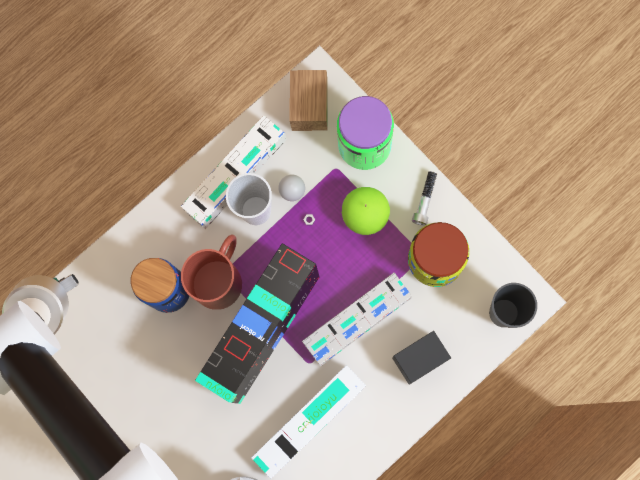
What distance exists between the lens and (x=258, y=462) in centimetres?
154.5

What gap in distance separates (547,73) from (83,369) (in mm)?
1507

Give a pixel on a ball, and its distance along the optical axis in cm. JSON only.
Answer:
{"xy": [291, 187], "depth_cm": 160.8}

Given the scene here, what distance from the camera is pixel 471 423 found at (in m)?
2.46

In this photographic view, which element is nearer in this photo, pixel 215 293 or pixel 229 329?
pixel 229 329

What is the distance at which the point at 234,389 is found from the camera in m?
1.46

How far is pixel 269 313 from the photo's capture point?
1474 mm

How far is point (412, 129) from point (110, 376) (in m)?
1.23

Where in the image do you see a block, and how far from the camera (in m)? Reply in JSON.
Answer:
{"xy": [308, 100], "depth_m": 1.618}

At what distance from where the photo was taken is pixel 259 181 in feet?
5.12

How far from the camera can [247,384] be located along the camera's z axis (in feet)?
5.05

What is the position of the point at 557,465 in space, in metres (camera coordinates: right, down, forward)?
(0.419, 0.398, 1.813)

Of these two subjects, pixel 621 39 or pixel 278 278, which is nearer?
pixel 278 278

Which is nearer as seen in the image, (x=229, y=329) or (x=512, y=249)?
(x=229, y=329)

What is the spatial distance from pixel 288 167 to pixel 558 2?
4.198 feet

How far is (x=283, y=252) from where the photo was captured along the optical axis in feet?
4.88

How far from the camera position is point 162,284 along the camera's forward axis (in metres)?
1.50

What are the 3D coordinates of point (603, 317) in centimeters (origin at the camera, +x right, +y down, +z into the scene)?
(68.8, 18.8, 249.4)

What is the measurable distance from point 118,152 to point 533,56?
42.65 inches
